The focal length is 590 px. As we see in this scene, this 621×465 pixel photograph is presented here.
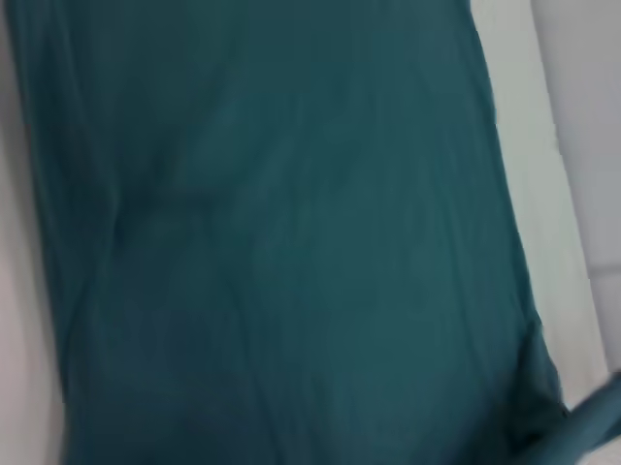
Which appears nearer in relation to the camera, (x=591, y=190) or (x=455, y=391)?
(x=455, y=391)

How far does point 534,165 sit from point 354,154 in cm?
43.8

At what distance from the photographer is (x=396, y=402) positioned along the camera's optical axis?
1.137ft

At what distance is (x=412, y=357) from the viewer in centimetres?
37.2

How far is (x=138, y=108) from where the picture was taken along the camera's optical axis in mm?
233

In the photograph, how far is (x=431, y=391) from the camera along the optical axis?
383 millimetres

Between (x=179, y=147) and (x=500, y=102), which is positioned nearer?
(x=179, y=147)

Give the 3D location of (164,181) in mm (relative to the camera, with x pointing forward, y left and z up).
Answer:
(236, 56, 22)

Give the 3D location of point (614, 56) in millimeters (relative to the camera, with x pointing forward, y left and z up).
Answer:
(836, -435, 253)

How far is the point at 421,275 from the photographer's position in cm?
40.6

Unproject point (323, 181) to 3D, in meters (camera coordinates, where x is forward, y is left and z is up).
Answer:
(0.333, -0.011, 0.031)

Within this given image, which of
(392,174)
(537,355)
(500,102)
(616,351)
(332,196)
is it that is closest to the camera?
(332,196)

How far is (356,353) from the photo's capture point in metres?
0.32

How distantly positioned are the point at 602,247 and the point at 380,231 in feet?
1.88

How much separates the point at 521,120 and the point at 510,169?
0.12 meters

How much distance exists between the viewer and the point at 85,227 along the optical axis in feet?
0.69

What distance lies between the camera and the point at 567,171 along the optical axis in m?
0.86

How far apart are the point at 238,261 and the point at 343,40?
0.20 metres

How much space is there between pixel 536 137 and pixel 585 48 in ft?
0.68

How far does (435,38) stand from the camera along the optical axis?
0.53 meters

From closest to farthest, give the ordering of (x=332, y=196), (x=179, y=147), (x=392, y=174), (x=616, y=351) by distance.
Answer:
(x=179, y=147) → (x=332, y=196) → (x=392, y=174) → (x=616, y=351)

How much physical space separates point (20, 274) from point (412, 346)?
252 millimetres

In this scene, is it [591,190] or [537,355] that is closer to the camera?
[537,355]
